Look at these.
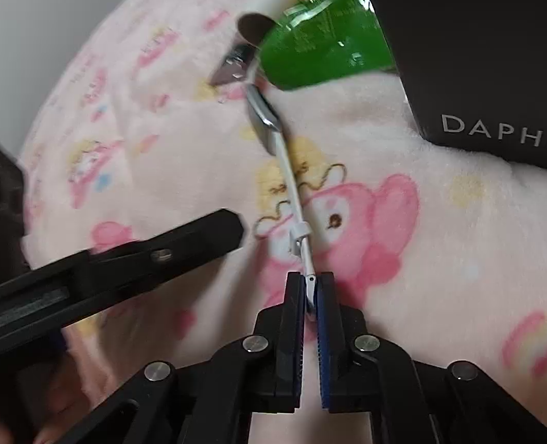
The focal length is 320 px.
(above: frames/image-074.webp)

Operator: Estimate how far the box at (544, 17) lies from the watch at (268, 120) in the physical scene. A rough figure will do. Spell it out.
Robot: one hundred forty millimetres
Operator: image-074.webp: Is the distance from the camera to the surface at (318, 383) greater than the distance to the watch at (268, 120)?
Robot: no
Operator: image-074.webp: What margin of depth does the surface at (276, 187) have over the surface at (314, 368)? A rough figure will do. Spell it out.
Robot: forty-one millimetres
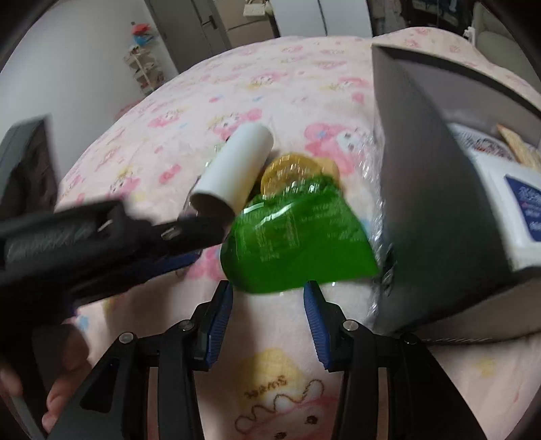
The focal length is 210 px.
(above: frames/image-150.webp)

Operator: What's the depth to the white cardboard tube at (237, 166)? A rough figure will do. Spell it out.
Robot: one hundred fifty-eight millimetres
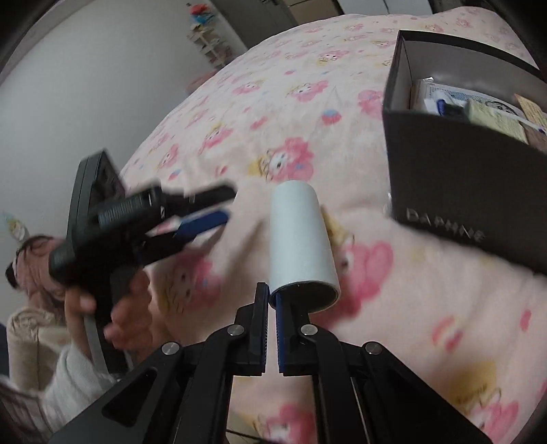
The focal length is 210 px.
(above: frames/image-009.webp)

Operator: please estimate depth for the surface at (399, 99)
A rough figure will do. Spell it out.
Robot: one hundred seven millimetres
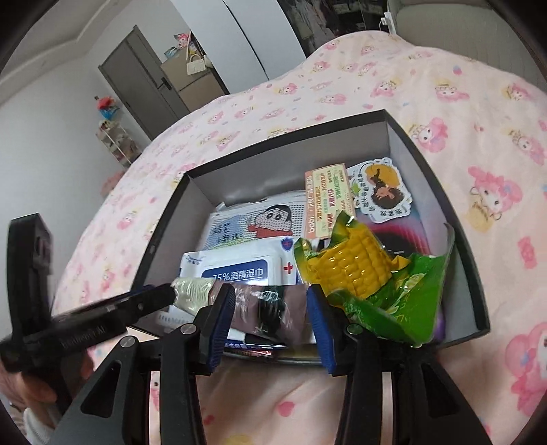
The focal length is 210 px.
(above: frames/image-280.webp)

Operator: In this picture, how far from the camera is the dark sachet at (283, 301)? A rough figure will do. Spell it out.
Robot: one hundred thirty-three millimetres
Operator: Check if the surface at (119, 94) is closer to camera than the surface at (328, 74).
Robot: no
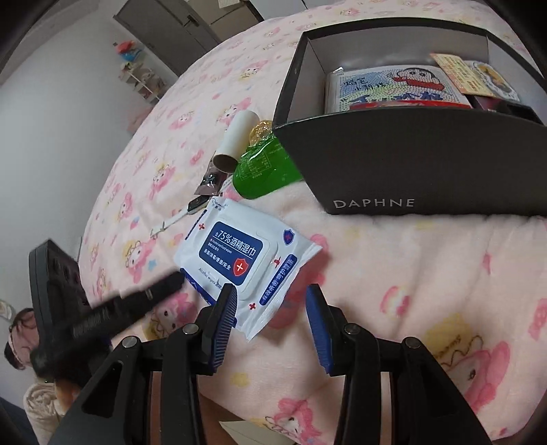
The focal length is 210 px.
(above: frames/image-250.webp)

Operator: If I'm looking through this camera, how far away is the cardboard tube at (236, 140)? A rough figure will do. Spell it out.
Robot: two hundred fifty-nine millimetres
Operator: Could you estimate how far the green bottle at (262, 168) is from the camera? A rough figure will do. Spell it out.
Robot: two hundred twenty-five millimetres
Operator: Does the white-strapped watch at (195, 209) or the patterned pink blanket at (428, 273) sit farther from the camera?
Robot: the white-strapped watch
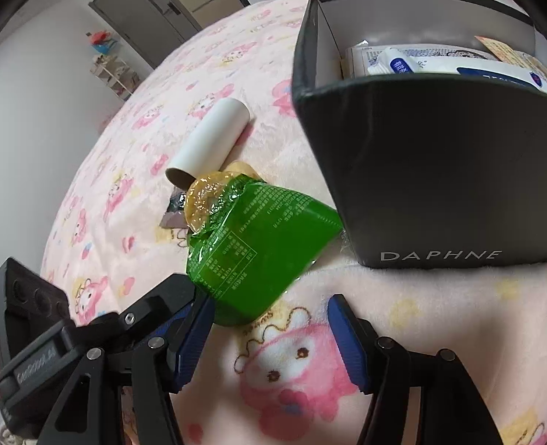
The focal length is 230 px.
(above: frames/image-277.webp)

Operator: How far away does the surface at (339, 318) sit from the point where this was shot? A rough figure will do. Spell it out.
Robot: ninety-two millimetres
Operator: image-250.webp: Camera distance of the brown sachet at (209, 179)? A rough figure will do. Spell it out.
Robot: two hundred eighty-five millimetres
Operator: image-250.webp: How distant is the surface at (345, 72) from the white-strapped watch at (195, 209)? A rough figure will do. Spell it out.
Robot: two hundred eighty-nine millimetres
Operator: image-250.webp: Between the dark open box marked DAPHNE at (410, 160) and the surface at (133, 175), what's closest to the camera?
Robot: the dark open box marked DAPHNE at (410, 160)
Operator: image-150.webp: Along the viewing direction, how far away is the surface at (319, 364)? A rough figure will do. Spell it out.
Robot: ninety-four millimetres
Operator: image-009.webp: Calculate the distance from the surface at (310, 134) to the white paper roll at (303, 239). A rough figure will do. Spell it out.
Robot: one hundred eighty-six millimetres
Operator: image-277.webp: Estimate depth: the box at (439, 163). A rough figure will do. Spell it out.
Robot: forty-one millimetres
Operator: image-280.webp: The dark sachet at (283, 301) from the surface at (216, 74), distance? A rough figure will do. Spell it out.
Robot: two thousand one hundred four millimetres
